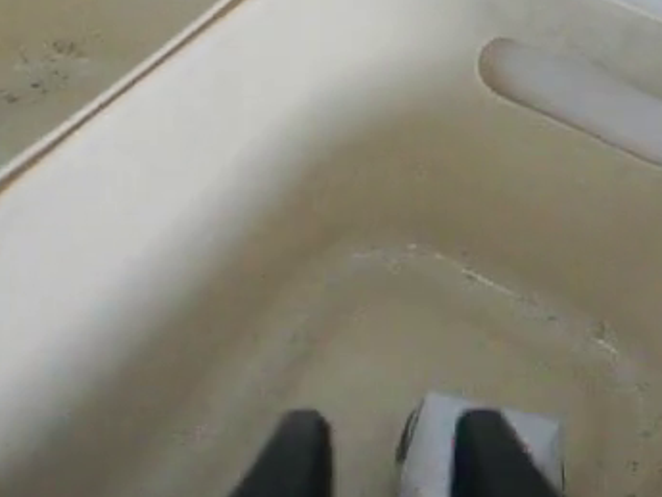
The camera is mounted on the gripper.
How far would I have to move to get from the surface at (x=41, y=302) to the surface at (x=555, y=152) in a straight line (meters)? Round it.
0.18 m
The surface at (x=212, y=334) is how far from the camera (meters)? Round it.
0.34 m
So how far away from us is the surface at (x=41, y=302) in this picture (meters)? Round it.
0.25 m
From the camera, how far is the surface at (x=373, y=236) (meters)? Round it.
0.39 m
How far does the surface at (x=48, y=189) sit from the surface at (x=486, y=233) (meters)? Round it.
0.19 m
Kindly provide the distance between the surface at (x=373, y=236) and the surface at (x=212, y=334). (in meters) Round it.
0.08 m
